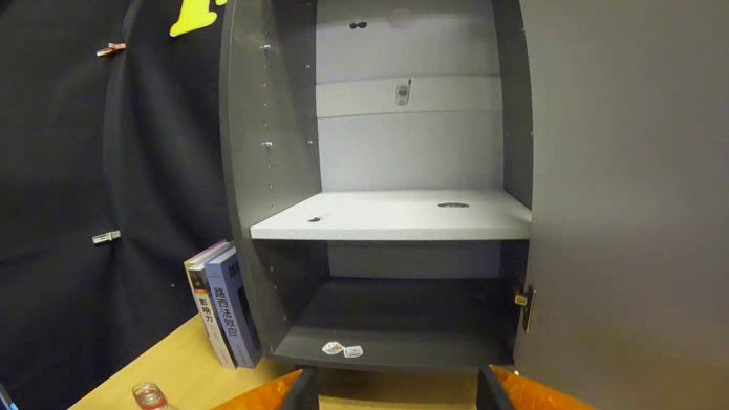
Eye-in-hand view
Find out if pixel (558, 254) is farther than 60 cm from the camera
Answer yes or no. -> no
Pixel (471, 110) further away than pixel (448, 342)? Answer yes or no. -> yes
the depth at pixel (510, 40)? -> 41.0 cm
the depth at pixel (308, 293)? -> 54.6 cm
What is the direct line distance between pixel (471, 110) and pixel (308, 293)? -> 44.9 cm
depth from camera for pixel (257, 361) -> 46.6 cm
